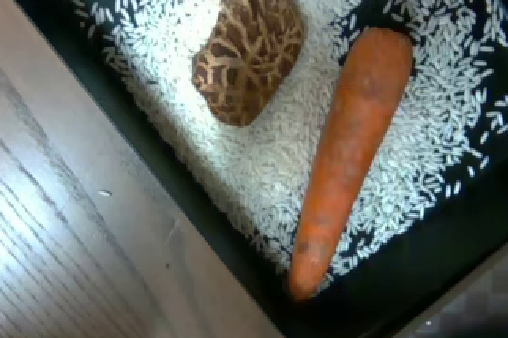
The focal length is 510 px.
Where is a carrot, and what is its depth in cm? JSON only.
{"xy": [377, 63], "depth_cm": 21.6}
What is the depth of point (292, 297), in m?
0.26
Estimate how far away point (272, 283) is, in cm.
26.4
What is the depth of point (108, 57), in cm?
24.0
